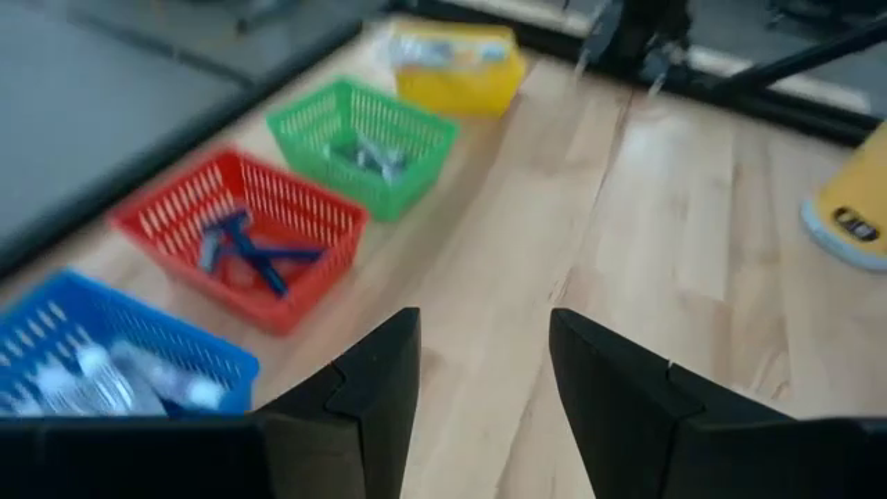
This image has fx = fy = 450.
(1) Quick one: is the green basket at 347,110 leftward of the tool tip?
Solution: Yes
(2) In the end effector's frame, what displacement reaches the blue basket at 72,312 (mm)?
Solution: Left by 258mm, down by 81mm, forward by 165mm
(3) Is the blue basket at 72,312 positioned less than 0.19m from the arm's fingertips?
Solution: No
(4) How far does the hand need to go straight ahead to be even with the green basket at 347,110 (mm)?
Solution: 409mm
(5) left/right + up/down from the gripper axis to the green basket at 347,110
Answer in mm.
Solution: Left by 119mm, up by 36mm
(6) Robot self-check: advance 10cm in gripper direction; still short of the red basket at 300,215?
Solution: Yes
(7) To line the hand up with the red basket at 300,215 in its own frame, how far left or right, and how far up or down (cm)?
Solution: Left by 13.5cm, down by 4.4cm
